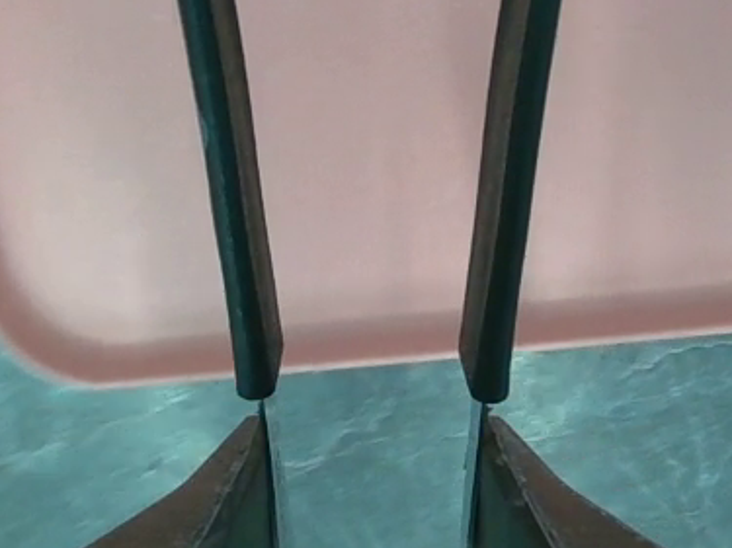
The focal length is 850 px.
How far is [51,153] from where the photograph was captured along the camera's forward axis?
0.764ft

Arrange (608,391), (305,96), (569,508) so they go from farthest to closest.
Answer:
(608,391)
(305,96)
(569,508)

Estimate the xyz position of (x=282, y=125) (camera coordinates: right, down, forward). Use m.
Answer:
(-0.022, -0.038, 0.226)

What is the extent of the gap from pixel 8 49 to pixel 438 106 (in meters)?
0.112

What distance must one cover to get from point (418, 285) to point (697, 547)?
12.4 cm

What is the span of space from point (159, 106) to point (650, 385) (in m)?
0.158

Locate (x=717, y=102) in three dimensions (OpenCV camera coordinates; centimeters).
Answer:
(8.9, -4.3, 21.5)

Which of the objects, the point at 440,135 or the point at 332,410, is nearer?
the point at 440,135

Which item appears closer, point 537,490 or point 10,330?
point 537,490

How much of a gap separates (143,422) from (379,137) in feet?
0.375

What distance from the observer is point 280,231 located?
9.22 inches

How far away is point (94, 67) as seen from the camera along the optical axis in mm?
225

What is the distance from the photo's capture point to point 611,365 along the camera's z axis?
0.242 metres

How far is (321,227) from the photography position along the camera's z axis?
0.233m

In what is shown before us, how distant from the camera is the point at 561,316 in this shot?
233mm

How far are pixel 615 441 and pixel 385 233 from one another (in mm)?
94

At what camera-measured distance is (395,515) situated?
0.262m

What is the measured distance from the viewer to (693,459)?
0.814 feet

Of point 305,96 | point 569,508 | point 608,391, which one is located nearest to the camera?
point 569,508

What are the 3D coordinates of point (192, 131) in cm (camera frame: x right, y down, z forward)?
(-4.6, -3.7, 22.8)

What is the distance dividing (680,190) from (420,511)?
0.404 ft

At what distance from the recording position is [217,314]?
243mm
